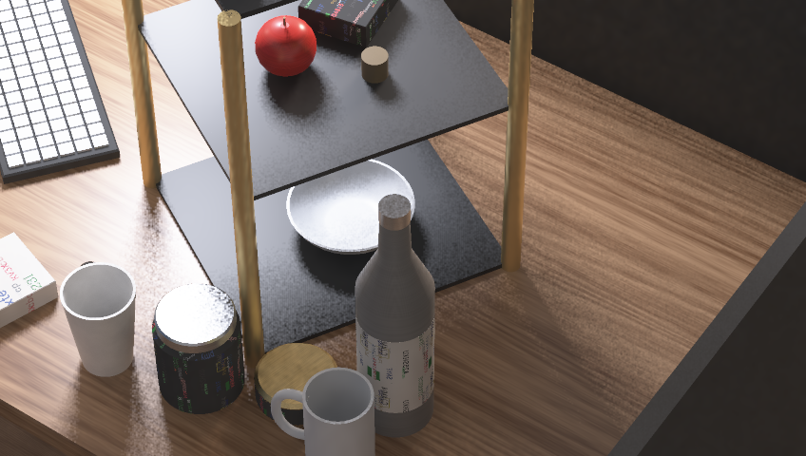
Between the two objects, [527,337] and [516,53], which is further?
[527,337]

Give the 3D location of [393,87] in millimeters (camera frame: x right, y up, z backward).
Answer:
(-9, 139, -2416)

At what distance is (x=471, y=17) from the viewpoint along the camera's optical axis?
9.234ft

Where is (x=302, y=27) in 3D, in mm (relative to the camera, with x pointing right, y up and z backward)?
(-98, 197, -2399)

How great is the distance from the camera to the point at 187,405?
243.5 centimetres

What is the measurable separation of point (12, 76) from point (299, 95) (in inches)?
18.90

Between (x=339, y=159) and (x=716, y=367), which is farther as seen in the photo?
(x=339, y=159)

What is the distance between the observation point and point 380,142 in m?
2.37

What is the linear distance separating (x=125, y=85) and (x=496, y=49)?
424 mm

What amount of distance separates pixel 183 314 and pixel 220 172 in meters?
0.31

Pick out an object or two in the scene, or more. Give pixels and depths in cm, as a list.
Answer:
- bottle (396,326): 230.2 cm
- cylinder (374,65): 240.1 cm

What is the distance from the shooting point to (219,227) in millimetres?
2610

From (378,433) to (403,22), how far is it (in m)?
0.42

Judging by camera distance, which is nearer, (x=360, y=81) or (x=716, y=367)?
(x=716, y=367)

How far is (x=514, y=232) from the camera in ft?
8.30

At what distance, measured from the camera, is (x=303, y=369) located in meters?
2.44

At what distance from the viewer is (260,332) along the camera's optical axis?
2.46 meters

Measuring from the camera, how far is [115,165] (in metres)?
2.68
